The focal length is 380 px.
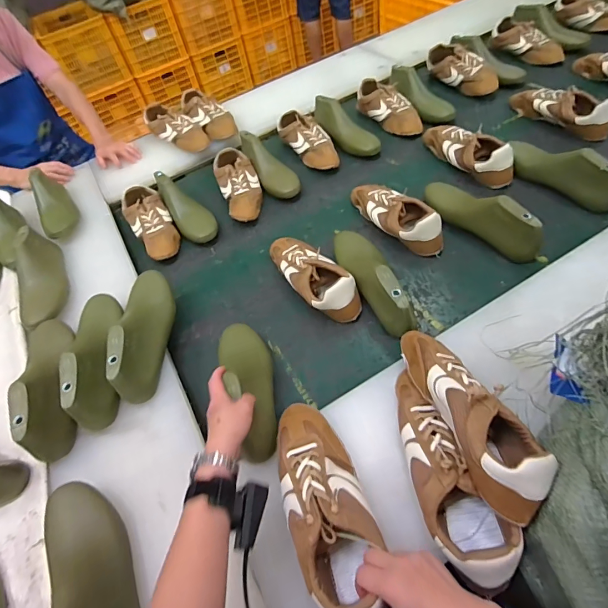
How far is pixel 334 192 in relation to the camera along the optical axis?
0.96 meters

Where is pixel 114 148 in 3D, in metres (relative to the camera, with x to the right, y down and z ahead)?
(-0.566, -0.465, 1.134)

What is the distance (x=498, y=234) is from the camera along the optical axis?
2.423 ft

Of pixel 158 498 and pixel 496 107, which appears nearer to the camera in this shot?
pixel 158 498

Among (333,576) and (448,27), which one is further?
(448,27)

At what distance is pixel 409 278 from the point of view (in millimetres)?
766

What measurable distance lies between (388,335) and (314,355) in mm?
140

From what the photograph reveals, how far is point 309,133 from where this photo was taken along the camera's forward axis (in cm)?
103.6

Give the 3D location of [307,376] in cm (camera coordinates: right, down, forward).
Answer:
(0.5, 12.9, 67.8)

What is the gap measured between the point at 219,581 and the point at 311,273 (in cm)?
50.3

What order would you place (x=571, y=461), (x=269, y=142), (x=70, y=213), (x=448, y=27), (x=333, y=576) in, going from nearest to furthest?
(x=571, y=461)
(x=333, y=576)
(x=70, y=213)
(x=269, y=142)
(x=448, y=27)

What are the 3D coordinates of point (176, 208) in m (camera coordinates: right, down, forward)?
(-0.319, -0.238, 0.949)

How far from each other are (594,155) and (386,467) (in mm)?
715

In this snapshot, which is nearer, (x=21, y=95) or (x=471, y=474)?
(x=471, y=474)

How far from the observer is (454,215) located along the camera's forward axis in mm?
788

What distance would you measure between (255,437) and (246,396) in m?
0.07

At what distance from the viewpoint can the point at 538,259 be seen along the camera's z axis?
2.452 ft

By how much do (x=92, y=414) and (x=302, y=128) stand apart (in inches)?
34.03

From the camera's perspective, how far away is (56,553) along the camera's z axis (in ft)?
1.61

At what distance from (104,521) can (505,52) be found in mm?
1627

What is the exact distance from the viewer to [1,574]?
0.52 m

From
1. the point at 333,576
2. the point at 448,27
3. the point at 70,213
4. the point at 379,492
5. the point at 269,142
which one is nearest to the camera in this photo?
the point at 333,576

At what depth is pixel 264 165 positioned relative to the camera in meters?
0.99
